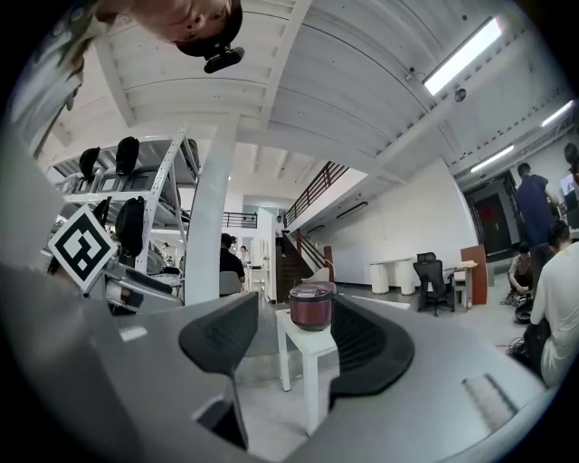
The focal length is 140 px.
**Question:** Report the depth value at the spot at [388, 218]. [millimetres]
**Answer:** About 3039 mm.

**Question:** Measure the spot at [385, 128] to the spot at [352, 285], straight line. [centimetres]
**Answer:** Looks like 438.0 cm.

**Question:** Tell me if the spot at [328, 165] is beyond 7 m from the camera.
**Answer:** no

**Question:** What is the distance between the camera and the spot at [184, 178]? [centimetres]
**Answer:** I'd say 100.3 cm.

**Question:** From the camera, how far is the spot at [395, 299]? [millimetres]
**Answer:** I'd estimate 2109 mm.

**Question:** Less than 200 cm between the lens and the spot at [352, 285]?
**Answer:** no

